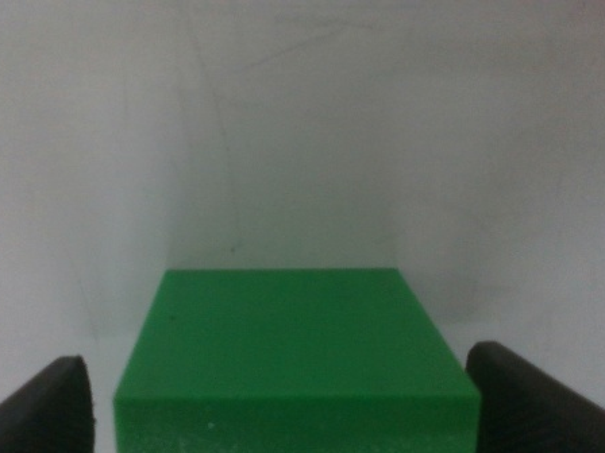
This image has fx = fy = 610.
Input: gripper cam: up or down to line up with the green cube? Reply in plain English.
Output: Up in the wrist-cam view.
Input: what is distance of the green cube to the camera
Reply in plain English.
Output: I'd estimate 9.9 centimeters.
